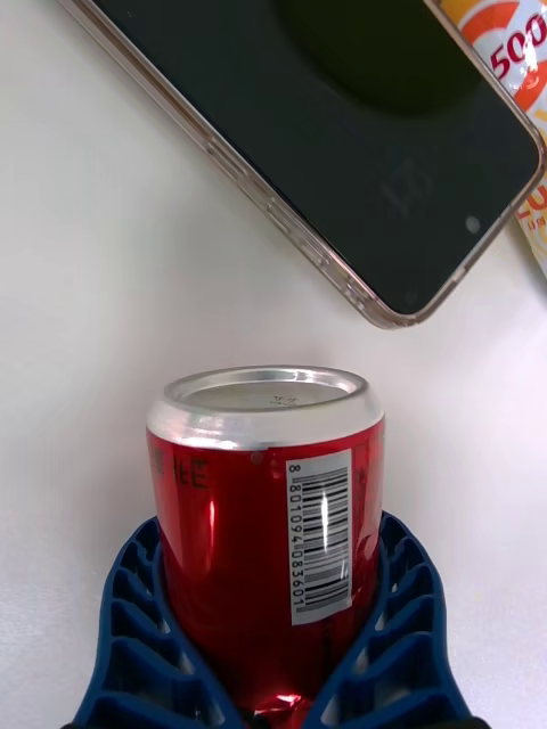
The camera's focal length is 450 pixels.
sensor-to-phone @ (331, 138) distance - 5 inches
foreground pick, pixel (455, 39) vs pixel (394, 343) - pixel (455, 39)
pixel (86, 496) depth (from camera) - 5 inches
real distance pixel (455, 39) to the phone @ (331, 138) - 2 inches
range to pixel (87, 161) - 5 inches
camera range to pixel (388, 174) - 5 inches
